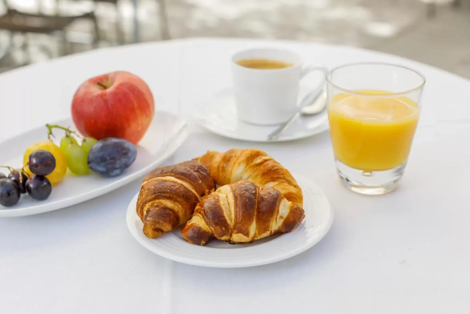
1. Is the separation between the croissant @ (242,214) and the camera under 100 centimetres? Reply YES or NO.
YES
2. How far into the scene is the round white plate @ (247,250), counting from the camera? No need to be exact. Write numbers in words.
sixty centimetres
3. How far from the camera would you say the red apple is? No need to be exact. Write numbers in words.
seventy-six centimetres
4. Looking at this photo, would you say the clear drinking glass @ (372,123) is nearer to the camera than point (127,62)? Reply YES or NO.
YES
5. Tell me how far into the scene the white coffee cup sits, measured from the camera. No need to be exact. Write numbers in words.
eighty centimetres
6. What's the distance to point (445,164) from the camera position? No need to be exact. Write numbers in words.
seventy-three centimetres
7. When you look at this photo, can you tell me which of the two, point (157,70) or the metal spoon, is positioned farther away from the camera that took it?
point (157,70)
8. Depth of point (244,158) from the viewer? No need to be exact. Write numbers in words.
sixty-six centimetres
